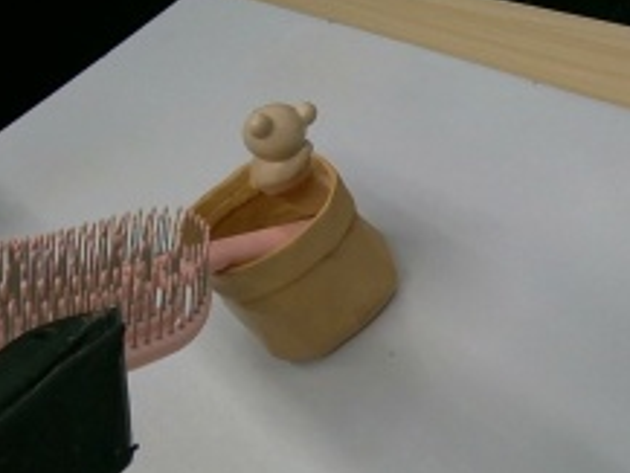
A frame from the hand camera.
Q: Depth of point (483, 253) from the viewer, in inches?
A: 12.6
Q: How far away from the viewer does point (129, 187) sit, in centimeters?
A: 47.2
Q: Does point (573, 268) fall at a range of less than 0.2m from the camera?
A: no
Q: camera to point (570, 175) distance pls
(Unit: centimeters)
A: 33.3
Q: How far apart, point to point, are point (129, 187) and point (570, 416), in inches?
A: 13.6
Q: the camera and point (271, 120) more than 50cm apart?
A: no
